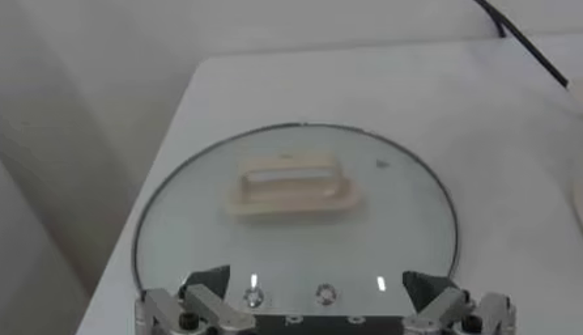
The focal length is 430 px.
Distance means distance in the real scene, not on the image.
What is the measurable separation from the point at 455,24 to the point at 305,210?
1.319 ft

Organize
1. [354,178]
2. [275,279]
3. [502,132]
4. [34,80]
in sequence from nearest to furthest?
[275,279] → [354,178] → [502,132] → [34,80]

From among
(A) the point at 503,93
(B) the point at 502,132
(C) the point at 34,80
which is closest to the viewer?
(B) the point at 502,132

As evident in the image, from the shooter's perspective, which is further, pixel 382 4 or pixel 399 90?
pixel 382 4

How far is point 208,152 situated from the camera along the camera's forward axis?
45.3cm

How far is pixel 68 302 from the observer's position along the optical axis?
725 mm

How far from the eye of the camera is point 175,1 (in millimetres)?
588

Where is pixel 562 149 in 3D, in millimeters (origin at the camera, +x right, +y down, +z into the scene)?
(265, -17, 415)

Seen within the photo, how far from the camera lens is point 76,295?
2.455ft

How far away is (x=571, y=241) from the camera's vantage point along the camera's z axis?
0.331 metres

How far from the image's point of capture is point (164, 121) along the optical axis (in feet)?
2.319

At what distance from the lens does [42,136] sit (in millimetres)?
728

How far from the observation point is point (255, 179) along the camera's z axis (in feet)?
1.100

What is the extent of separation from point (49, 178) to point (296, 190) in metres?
0.634

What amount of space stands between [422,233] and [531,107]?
23.7 cm

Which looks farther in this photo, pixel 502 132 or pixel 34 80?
pixel 34 80

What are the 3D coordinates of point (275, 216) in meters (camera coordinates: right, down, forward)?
(-0.014, 0.042, 0.372)

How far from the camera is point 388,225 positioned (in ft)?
1.161

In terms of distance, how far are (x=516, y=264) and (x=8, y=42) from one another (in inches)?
27.68

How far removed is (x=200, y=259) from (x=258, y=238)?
4.9 centimetres

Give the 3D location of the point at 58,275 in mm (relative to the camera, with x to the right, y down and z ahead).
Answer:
(-383, 177, 703)

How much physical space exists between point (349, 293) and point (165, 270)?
148 millimetres

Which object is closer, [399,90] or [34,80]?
[399,90]
